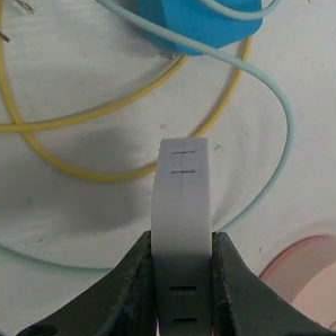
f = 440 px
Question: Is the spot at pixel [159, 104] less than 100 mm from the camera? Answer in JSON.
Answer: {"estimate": false}

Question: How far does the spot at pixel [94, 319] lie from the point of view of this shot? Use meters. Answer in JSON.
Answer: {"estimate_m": 0.08}

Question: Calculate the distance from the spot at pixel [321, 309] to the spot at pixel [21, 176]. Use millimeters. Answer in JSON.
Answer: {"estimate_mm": 175}

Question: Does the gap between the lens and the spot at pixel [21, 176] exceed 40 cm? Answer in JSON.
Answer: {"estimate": false}

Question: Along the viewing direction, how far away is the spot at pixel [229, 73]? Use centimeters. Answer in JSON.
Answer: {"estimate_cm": 21}

